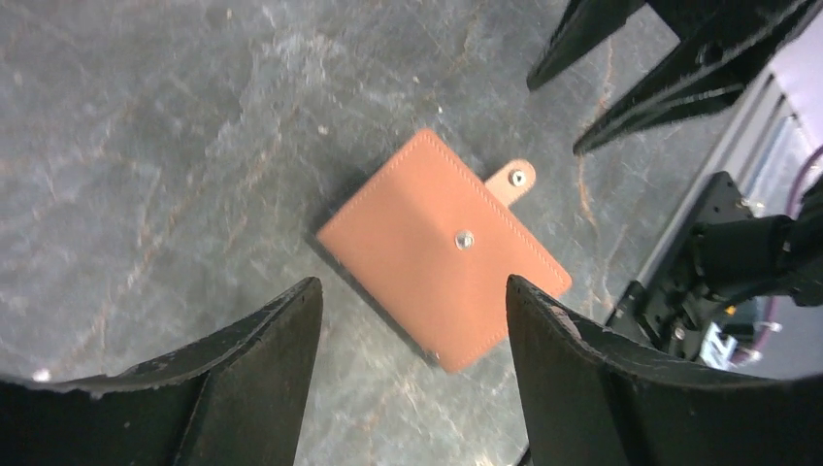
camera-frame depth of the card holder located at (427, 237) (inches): 7.9
